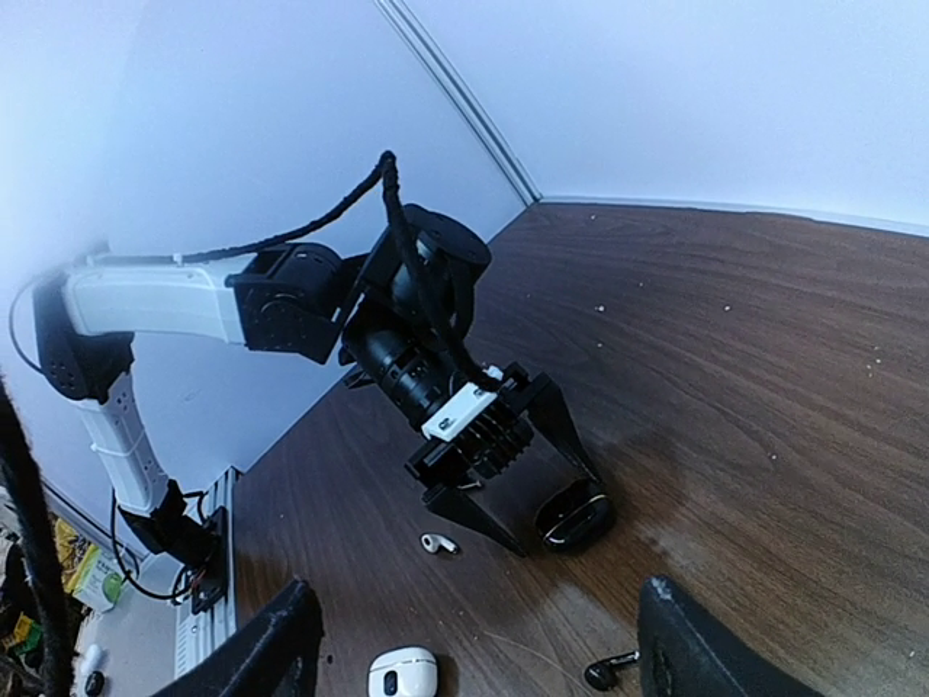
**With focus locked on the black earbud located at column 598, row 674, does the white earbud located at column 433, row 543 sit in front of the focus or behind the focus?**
behind the focus

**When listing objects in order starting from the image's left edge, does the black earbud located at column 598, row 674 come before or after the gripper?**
after

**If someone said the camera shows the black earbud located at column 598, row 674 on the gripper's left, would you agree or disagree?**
disagree

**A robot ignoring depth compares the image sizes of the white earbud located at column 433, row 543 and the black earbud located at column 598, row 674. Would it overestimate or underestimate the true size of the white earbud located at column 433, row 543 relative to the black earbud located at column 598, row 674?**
underestimate

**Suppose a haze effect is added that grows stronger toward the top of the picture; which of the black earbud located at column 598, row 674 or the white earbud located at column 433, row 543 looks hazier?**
the white earbud

